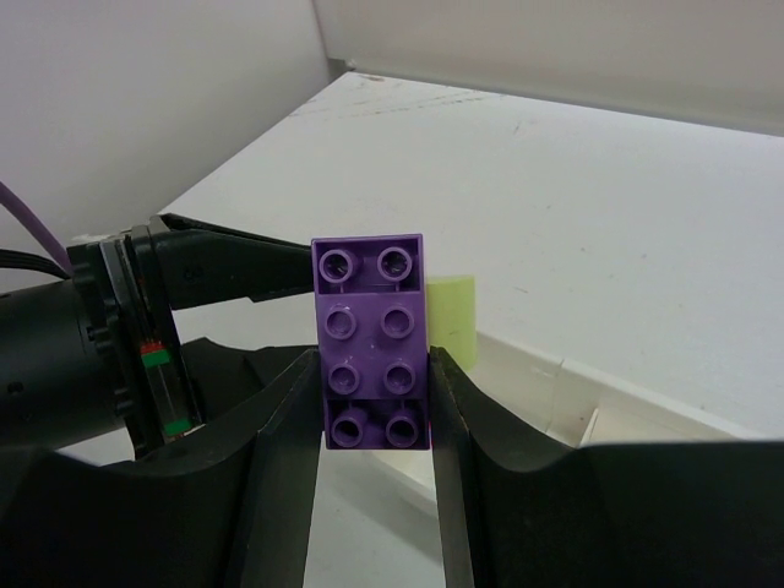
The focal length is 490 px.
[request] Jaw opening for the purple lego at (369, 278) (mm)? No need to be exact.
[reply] 30
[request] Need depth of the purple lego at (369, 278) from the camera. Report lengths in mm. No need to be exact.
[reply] 144
